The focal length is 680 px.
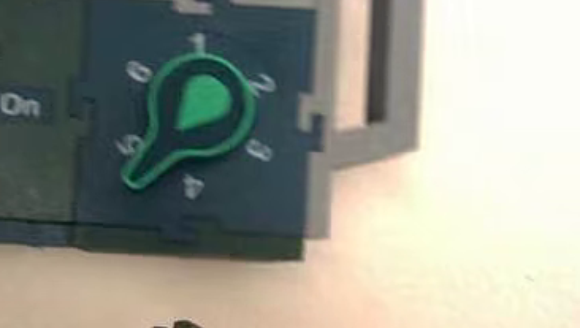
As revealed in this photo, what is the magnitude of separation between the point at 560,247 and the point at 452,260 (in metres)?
0.06

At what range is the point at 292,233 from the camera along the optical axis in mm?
295

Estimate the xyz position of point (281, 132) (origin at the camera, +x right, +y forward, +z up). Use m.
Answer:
(-0.005, 0.300, 0.013)

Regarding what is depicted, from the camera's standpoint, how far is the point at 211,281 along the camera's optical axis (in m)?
0.36

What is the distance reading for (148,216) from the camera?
28.3 centimetres

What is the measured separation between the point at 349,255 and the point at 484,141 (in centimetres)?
9.9

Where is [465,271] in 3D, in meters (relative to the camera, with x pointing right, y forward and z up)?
(0.093, 0.399, -0.061)

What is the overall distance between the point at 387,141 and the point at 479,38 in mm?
136

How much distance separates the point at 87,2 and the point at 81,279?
0.480 feet

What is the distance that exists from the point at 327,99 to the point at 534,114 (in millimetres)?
161

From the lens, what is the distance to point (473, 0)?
0.42 meters

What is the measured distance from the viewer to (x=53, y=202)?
0.28 metres

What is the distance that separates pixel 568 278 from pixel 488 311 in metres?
0.05

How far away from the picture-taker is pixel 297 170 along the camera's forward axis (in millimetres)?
299

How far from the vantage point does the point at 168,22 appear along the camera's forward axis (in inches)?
11.65

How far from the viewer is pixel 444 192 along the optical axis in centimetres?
40.1

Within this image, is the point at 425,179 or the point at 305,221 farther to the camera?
the point at 425,179

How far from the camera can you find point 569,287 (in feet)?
1.35

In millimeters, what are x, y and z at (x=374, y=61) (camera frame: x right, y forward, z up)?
(35, 320, 45)
